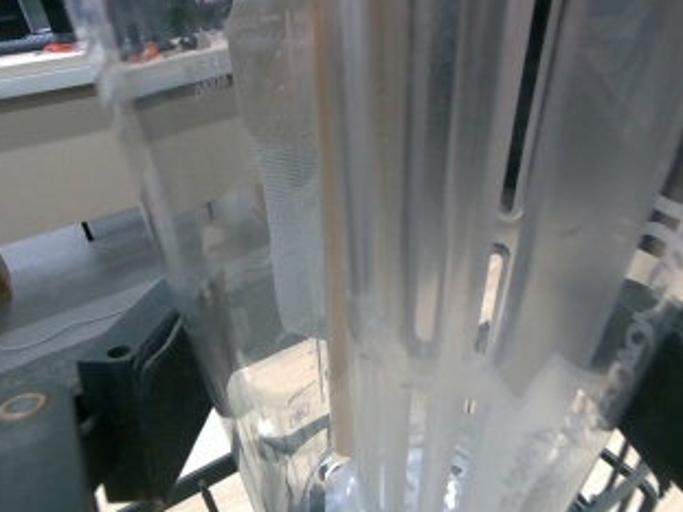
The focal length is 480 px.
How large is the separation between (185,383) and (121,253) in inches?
79.96

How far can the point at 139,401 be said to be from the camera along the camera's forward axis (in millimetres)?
67

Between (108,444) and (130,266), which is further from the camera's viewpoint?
(130,266)

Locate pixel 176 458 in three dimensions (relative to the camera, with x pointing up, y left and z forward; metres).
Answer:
(-0.033, 0.027, 0.078)

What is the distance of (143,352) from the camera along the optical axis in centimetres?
6.9

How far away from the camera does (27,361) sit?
142.0cm

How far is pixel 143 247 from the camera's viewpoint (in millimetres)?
1960

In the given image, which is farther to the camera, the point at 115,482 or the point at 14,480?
the point at 115,482

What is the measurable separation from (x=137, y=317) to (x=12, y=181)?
147.8cm

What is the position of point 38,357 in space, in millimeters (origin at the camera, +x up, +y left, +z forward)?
(-299, 896, 1435)

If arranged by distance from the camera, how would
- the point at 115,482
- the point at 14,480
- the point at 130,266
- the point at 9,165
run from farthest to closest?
the point at 130,266 > the point at 9,165 > the point at 115,482 > the point at 14,480

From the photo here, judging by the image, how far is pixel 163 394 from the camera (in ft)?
0.240

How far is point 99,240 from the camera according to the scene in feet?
6.674

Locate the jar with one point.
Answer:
[424, 212]

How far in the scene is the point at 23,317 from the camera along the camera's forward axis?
5.255 feet

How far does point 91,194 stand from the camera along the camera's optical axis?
1382mm

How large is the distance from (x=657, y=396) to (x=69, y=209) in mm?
1551

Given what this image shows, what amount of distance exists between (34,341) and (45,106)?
2.379ft
